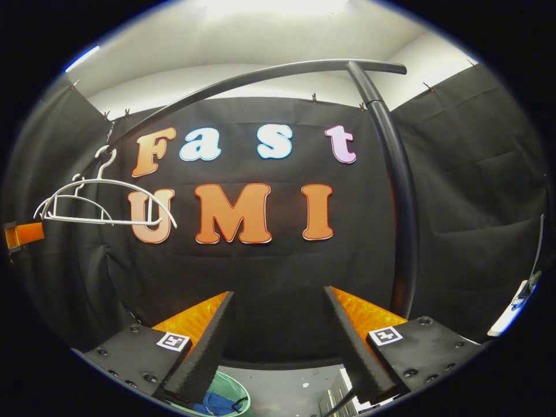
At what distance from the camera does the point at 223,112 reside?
0.968 meters

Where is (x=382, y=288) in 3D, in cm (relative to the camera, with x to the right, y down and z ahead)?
(64.4, 55.2, 90.7)

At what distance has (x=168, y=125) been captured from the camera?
91.1 centimetres

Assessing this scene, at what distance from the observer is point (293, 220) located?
2.930 feet

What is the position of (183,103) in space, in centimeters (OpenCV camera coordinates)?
(-12.9, -16.5, 19.4)

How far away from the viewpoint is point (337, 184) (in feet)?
3.112

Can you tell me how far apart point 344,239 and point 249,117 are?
95.0 centimetres

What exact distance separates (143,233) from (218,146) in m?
0.672

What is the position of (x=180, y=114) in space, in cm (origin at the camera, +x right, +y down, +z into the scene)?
(-62.6, -69.2, 93.5)

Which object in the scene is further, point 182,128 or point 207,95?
point 182,128

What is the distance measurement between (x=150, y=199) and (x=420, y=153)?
1.216m

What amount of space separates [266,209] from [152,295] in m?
0.883

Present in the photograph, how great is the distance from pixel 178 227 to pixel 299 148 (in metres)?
0.790

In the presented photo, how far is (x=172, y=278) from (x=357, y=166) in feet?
4.051

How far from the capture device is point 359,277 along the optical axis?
0.899 m

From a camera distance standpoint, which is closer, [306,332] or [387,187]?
[306,332]

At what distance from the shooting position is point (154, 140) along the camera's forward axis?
0.875m

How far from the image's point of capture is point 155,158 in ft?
2.826

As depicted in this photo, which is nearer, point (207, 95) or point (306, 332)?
point (207, 95)

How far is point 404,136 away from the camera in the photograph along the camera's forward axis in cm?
88.1

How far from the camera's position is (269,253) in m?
0.858
